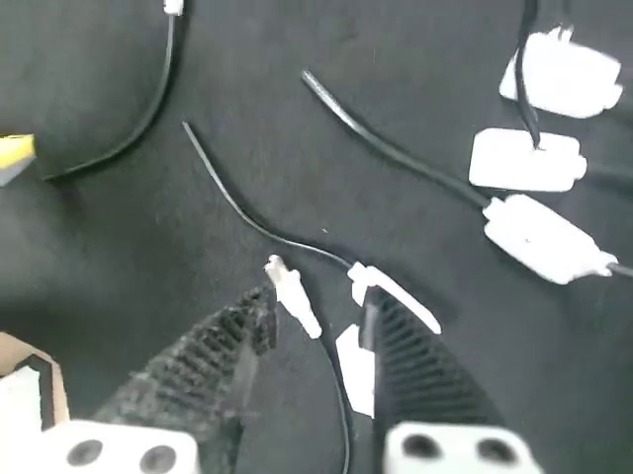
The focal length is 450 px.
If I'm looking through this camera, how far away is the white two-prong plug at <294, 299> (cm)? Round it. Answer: 26 centimetres.
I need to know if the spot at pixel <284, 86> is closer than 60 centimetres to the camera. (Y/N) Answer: Y
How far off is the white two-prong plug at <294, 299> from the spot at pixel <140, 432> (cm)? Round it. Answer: About 18 centimetres, straight-line.
